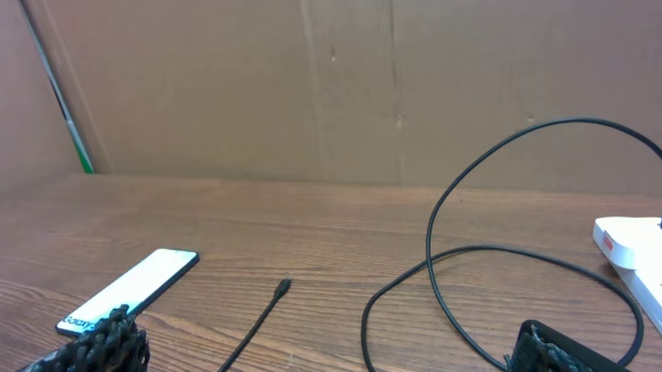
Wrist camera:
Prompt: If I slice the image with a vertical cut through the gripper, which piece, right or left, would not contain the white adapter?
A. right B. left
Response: B

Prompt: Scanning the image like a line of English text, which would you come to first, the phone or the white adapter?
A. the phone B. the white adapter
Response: A

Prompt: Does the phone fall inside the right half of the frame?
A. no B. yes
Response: A

